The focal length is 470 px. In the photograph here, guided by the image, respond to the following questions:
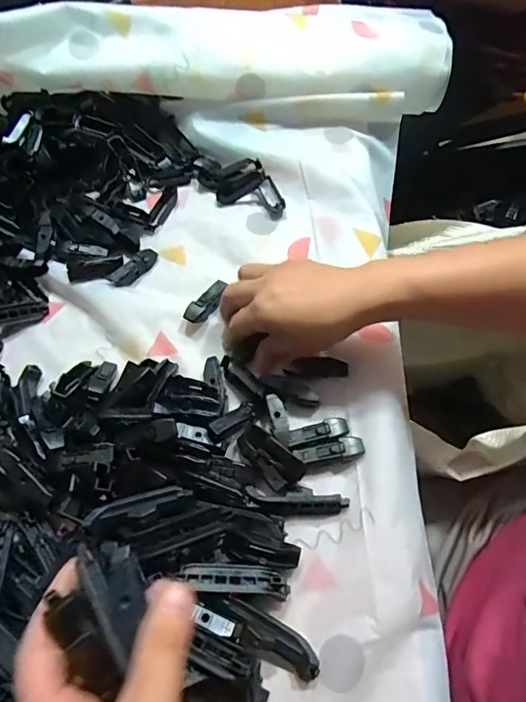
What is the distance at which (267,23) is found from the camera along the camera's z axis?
19.70 inches

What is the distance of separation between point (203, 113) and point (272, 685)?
523 millimetres

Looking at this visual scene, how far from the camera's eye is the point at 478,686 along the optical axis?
12.28 inches

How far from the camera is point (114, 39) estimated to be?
48.8cm

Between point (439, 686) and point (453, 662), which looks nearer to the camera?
point (439, 686)

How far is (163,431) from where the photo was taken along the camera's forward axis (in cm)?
34.1

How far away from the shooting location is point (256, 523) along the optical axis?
335mm

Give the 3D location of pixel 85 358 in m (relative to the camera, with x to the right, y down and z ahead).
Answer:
(-0.162, 0.007, 0.430)

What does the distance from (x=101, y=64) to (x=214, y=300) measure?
289 millimetres

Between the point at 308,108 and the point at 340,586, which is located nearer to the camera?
the point at 340,586

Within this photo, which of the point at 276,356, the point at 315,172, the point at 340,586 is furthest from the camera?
the point at 315,172

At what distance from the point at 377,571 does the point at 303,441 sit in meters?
0.10

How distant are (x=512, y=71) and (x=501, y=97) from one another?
46 mm

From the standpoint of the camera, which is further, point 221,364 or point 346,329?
point 221,364

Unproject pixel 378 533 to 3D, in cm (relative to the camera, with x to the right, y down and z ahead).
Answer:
(8.0, 12.7, 32.6)

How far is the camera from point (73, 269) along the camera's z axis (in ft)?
1.49

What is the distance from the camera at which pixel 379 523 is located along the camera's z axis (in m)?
0.33

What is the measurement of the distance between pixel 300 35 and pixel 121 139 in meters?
0.22

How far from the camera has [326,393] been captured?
0.39m

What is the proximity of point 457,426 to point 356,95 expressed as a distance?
524 millimetres

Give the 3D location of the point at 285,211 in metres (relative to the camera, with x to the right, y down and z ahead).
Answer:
(0.023, -0.143, 0.479)

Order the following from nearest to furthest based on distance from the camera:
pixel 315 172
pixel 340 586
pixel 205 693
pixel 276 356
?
1. pixel 205 693
2. pixel 340 586
3. pixel 276 356
4. pixel 315 172

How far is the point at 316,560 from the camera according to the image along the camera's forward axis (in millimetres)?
332
